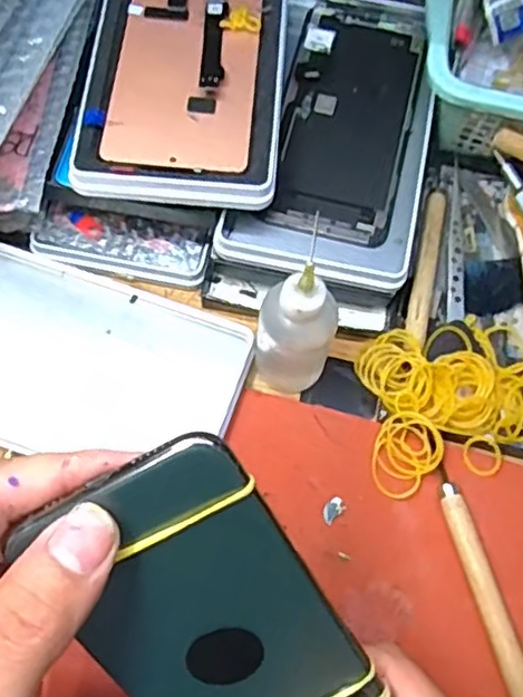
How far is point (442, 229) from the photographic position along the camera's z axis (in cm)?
40.2

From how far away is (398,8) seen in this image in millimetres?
430

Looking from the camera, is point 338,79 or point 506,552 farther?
point 338,79

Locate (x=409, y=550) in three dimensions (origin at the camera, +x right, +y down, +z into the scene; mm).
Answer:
(71, 97, 341)

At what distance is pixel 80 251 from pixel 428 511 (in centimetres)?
22.9

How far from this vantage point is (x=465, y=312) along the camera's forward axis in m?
0.387

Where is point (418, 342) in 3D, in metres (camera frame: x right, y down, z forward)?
(0.080, -0.003, 0.364)

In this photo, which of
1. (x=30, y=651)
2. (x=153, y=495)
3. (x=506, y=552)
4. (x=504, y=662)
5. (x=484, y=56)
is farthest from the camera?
(x=484, y=56)

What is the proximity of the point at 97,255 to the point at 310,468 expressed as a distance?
16.3cm

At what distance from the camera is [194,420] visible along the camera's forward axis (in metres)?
0.356

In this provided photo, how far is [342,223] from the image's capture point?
0.376m

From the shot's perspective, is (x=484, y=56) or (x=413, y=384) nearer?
(x=413, y=384)

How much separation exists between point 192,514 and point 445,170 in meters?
0.304

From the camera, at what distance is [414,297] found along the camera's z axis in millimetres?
378

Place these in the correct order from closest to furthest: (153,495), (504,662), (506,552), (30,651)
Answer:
(30,651), (153,495), (504,662), (506,552)

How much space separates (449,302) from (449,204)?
0.058 metres

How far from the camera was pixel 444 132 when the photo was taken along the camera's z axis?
0.417 m

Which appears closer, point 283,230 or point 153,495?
point 153,495

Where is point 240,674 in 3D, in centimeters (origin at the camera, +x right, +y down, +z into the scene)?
(-0.7, 10.3, 22.2)

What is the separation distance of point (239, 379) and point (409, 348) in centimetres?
8.9

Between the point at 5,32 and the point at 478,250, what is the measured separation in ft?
0.915

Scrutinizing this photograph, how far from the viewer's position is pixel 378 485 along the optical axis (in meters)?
0.351

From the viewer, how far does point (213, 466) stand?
0.191m
